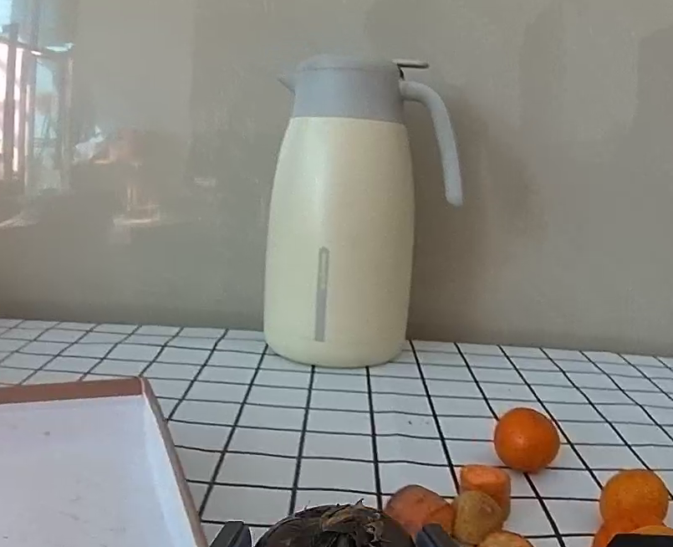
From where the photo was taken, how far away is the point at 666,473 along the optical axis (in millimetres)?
366

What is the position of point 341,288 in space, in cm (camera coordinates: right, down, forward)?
(0.4, 1.3, 52.5)

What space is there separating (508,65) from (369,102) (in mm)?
208

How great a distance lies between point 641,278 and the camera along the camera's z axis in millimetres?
659

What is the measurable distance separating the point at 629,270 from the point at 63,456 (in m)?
0.601

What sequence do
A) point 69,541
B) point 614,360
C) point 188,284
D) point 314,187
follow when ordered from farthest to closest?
point 188,284 > point 614,360 > point 314,187 > point 69,541

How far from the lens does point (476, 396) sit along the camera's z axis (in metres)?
0.491

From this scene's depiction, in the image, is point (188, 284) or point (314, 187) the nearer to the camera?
point (314, 187)

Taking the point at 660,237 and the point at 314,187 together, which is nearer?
the point at 314,187

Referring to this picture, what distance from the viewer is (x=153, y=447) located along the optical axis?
318 millimetres

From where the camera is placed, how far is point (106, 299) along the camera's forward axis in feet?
2.220

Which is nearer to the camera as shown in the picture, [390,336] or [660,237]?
[390,336]

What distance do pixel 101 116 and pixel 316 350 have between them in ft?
1.192

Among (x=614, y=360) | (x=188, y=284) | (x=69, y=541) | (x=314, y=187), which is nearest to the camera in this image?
(x=69, y=541)

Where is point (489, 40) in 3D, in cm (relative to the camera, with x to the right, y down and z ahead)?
(16.1, -25.5, 62.8)

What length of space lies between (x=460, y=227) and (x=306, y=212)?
0.202m

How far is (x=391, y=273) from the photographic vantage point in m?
0.547

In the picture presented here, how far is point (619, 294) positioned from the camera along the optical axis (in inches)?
26.04

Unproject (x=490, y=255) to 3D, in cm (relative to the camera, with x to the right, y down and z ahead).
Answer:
(16.4, -2.2, 66.0)

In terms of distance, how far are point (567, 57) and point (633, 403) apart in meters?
0.375

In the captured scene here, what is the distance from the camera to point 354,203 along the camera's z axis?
523mm

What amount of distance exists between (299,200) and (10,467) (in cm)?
31.6

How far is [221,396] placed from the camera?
1.525 ft
